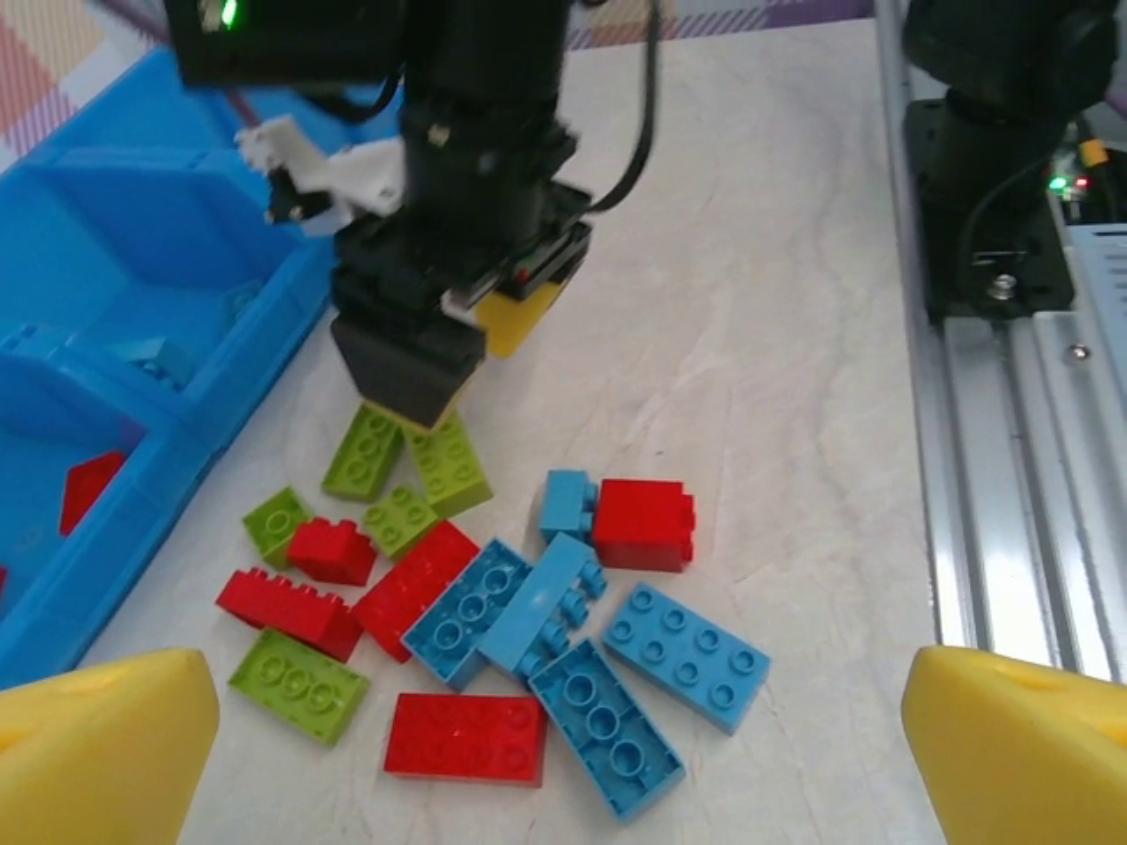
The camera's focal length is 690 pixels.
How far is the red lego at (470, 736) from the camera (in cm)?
29.6
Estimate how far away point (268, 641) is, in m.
0.334
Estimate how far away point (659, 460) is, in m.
0.363
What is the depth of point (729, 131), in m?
0.522
